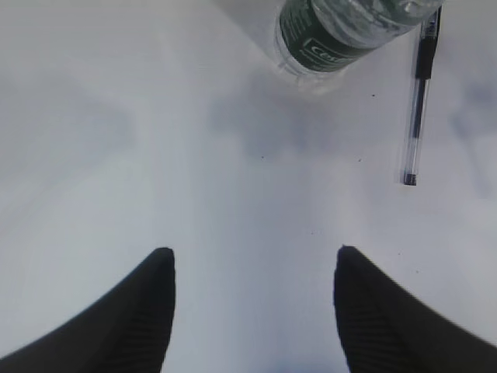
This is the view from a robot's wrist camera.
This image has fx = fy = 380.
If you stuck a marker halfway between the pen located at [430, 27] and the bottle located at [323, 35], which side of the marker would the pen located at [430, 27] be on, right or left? Right
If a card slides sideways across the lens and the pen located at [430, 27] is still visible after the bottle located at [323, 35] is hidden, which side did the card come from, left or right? Left
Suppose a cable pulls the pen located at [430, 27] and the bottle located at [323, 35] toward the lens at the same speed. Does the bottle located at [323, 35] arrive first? Yes
